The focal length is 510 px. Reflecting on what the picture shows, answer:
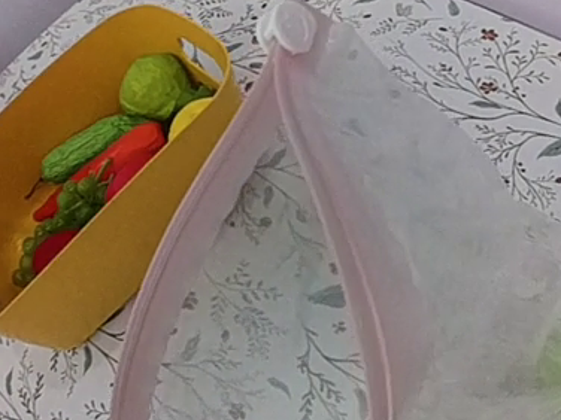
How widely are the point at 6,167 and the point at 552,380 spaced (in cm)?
52.3

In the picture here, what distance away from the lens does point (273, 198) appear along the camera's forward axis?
0.441 meters

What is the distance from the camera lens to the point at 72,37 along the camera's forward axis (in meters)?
0.694

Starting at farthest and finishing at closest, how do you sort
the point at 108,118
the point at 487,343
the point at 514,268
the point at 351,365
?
the point at 108,118, the point at 351,365, the point at 514,268, the point at 487,343

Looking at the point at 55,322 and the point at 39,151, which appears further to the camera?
the point at 39,151

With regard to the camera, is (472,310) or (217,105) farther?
(217,105)

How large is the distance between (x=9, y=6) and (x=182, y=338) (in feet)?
2.137

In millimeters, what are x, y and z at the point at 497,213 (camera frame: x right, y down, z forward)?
(163, 3, 360)

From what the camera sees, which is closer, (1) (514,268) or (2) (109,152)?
(1) (514,268)

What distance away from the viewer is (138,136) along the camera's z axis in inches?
18.47

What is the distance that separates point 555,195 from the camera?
369mm

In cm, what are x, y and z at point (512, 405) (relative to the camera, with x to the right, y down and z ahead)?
(14.4, 12.6, 28.2)

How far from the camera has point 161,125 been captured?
0.487 metres

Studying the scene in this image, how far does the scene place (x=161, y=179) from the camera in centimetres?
36.8

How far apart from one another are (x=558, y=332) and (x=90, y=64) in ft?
1.581

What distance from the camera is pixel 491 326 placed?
30.2 cm

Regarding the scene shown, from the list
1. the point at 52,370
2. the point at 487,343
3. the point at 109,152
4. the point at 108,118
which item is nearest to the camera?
the point at 487,343

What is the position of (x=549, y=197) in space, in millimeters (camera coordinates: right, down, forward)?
(216, -11, 370)

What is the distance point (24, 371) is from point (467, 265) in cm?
41.5

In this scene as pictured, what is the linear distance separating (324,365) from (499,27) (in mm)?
379

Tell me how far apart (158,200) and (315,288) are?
0.456ft

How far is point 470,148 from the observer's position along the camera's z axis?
0.408 metres

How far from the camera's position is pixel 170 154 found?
0.360m
